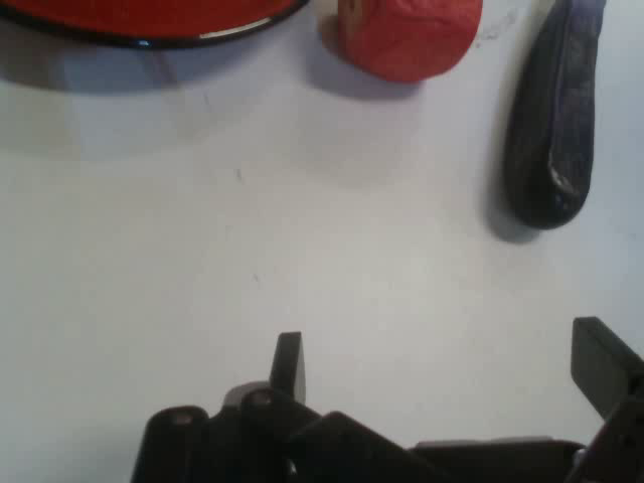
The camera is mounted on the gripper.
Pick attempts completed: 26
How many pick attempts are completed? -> 26 pick attempts
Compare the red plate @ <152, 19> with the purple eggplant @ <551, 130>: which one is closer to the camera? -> The red plate
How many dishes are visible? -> One
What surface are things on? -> They are on a plain white surface.
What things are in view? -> A red dish with a black rim, a red object, a dark eggplant-like object and a black gripper are in view.
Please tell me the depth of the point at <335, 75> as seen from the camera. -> 0.325 m
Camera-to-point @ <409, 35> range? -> 0.291 m
